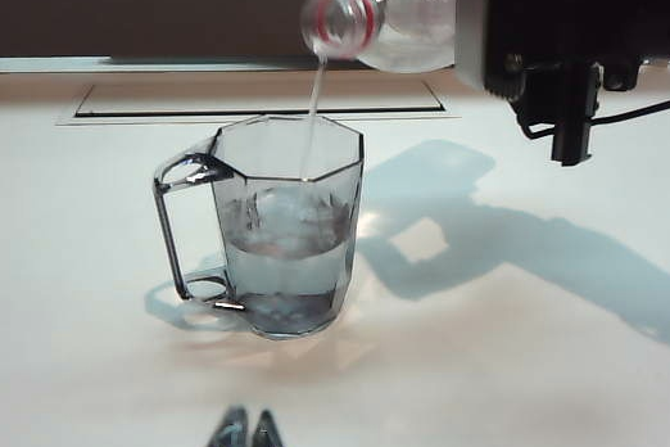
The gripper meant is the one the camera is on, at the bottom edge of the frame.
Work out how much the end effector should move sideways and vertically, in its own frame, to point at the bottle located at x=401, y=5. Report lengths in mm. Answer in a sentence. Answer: To line the gripper up with the bottle located at x=401, y=5 in its own frame, it should move 50 millimetres right and 26 millimetres up.
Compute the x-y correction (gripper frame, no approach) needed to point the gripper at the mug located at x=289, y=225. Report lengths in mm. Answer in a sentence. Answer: To center the mug located at x=289, y=225 on the tool axis, the gripper moves 2 millimetres left and 67 millimetres down.
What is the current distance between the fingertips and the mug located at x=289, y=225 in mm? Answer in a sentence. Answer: The distance separating the mug located at x=289, y=225 from the fingertips is 185 millimetres.
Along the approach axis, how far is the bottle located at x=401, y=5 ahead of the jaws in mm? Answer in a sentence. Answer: The approach depth from the fingertips to the bottle located at x=401, y=5 is about 219 millimetres.
